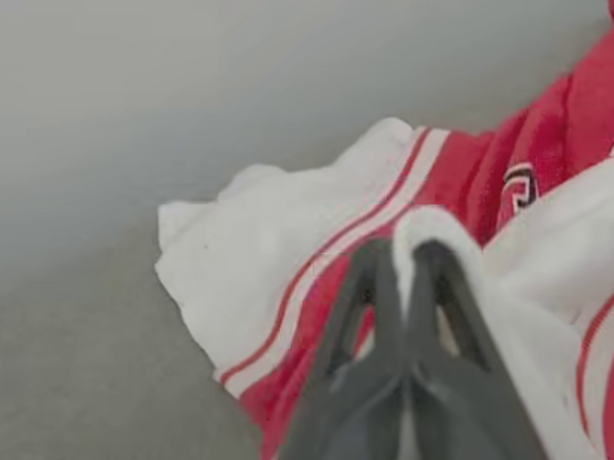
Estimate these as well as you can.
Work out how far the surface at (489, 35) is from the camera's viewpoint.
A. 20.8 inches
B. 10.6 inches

A. 20.8 inches

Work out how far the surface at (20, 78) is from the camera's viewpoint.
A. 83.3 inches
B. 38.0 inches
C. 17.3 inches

C. 17.3 inches

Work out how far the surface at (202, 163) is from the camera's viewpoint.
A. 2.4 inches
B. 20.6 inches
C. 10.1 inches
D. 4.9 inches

B. 20.6 inches

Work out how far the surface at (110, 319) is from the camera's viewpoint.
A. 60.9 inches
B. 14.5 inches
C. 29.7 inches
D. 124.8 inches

B. 14.5 inches

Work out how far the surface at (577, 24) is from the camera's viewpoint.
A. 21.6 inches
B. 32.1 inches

A. 21.6 inches

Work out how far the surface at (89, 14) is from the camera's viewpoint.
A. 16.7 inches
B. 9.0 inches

A. 16.7 inches

